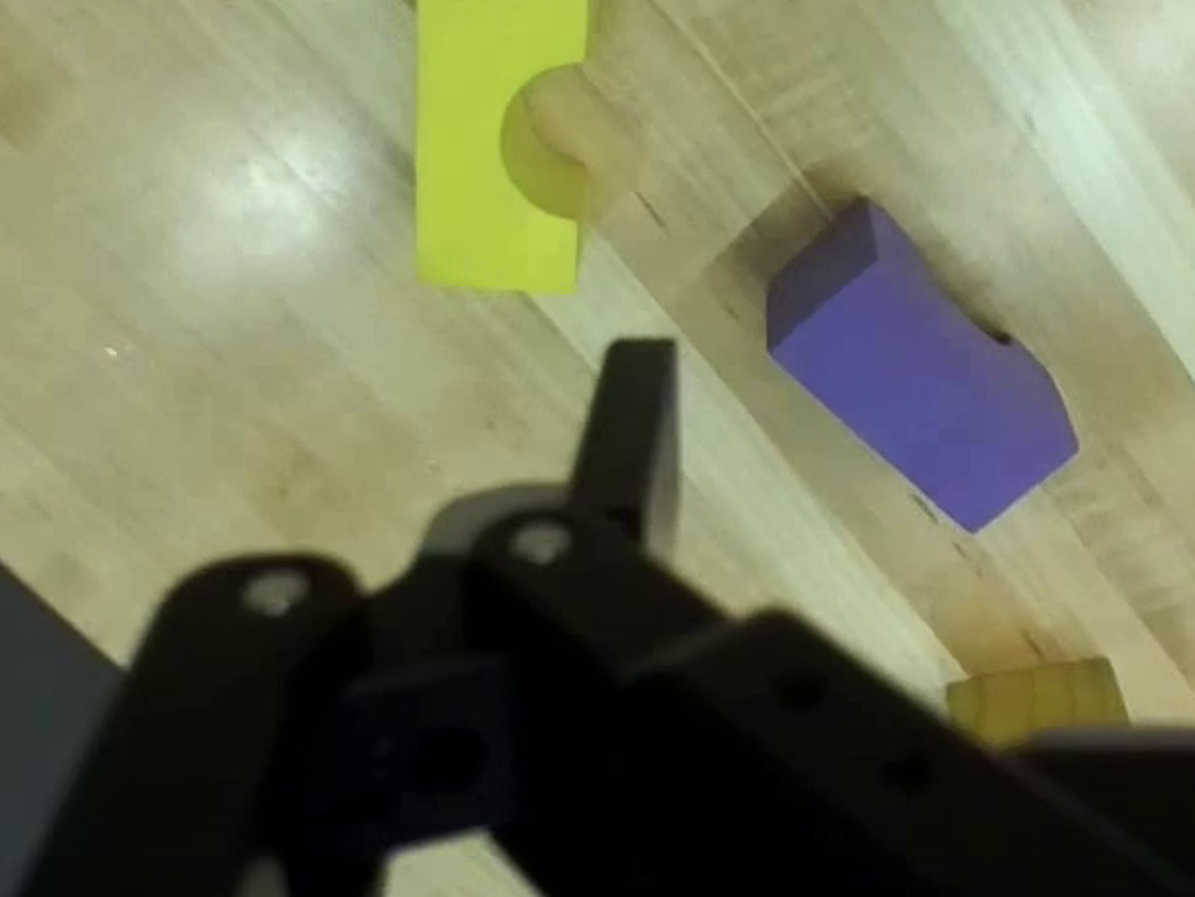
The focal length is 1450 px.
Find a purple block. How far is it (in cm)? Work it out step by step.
Pixel: (927, 378)
Edges: (794, 253), (1036, 489)
Apparent span = √((1036 - 794)² + (489 - 253)²) = 338 px
Actual span ≈ 8.5 cm
Distance from the camera = focal length · actual span / apparent span = 1450 · 8.5 / 338 = 36.5 cm
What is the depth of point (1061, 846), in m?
0.074
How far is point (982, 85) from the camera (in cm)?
36.3
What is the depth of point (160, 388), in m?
0.390
